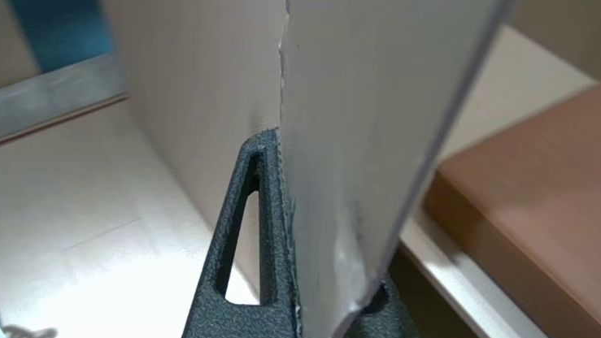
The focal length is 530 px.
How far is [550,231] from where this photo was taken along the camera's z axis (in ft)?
2.04

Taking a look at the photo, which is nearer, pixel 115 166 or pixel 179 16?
pixel 179 16

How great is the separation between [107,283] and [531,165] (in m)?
0.87

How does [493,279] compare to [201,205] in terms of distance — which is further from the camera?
[201,205]

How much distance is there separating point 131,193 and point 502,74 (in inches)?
33.77

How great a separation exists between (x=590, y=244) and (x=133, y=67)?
0.99 meters

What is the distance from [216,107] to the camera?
842 millimetres

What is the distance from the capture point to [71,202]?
1.25 metres

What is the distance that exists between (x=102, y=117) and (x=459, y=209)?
1091 mm

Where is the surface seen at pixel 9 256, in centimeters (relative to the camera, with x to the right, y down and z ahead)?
(-68.5, 20.6, 115.8)

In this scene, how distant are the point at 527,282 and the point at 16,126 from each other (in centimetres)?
133.5

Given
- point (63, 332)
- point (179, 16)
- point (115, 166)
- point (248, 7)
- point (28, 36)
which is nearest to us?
point (248, 7)

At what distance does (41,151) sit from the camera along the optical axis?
136.2 cm

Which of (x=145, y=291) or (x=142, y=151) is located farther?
(x=142, y=151)

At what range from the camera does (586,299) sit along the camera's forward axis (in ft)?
1.88

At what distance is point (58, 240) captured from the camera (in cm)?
118.9

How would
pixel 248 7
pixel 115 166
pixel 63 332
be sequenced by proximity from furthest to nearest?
pixel 115 166 → pixel 63 332 → pixel 248 7

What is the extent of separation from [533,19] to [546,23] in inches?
0.98

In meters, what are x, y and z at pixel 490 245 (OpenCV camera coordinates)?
(0.225, 0.092, 0.664)

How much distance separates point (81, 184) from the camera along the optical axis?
129.3 cm

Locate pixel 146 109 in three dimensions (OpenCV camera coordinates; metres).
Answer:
(-0.386, -0.150, 1.283)

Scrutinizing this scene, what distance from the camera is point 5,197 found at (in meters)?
1.26

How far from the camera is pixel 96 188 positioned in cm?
128.5
